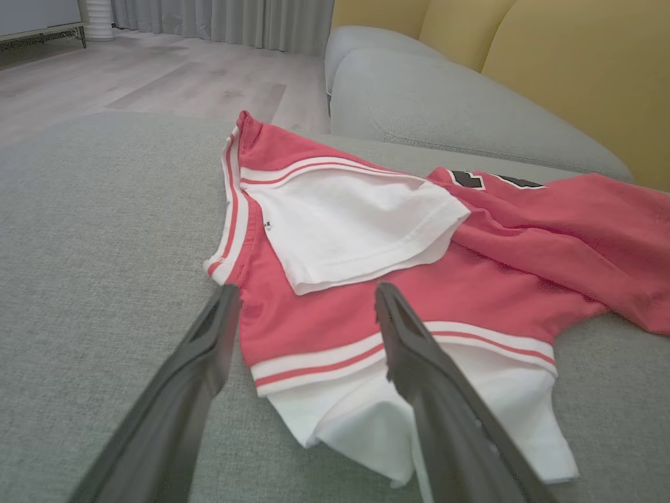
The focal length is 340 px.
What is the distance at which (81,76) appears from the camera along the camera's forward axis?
1722 mm

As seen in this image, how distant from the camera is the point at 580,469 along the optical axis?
0.157 meters

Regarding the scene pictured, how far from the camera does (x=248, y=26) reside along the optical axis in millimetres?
3200

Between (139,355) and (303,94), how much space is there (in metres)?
2.158

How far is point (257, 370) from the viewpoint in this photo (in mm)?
153

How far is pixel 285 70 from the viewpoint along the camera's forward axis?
100.32 inches

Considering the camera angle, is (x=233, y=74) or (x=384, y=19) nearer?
(x=233, y=74)

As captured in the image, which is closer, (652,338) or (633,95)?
(652,338)

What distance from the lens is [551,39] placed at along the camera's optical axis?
3.610ft

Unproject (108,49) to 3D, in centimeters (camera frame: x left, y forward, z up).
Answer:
(162.7, 232.3, 145.8)

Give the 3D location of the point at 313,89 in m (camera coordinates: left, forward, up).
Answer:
(0.141, 2.221, 1.039)

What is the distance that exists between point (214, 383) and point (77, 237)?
0.188 metres

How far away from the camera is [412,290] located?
0.662 feet

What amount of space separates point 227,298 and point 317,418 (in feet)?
0.265

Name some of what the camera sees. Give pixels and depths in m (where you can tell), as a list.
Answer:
- yellow backrest (627, 77): 0.808 m
- garment (403, 286)

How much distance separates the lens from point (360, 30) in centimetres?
214.5

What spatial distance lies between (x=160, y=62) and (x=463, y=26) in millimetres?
1858

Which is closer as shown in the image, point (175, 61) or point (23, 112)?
point (23, 112)
